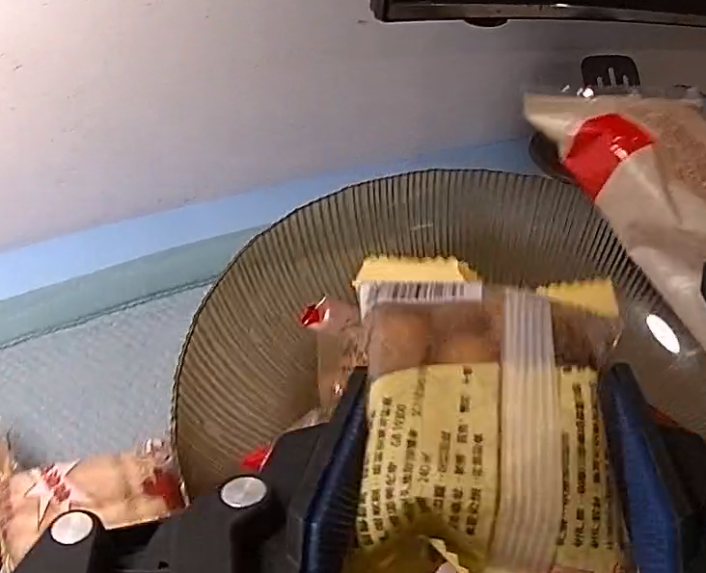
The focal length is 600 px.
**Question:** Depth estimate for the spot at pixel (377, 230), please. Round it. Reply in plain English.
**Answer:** It's about 0.29 metres away.

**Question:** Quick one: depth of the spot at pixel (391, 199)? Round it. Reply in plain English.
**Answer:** Approximately 0.29 metres.

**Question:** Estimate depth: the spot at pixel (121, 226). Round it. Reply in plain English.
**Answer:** About 0.37 metres.

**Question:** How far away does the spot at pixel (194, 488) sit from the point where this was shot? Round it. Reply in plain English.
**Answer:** That's 0.18 metres.

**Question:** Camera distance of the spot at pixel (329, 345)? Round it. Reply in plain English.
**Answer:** The depth is 0.24 metres.

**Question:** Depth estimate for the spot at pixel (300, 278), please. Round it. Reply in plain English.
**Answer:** 0.26 metres.

